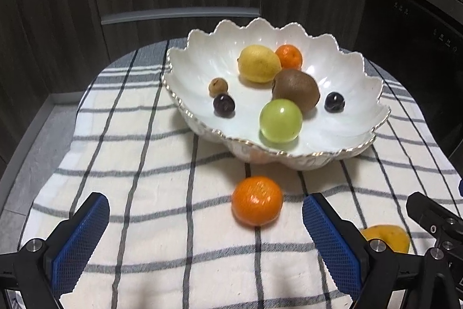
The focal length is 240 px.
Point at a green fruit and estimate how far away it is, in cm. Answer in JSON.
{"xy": [280, 116], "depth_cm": 24.4}
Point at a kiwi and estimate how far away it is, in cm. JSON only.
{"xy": [295, 91], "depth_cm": 27.6}
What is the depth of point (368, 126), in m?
0.236
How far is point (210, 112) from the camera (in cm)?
30.7
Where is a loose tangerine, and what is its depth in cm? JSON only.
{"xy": [257, 201], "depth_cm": 19.4}
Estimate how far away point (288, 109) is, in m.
0.246
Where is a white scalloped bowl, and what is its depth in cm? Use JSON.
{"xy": [359, 79], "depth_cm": 29.6}
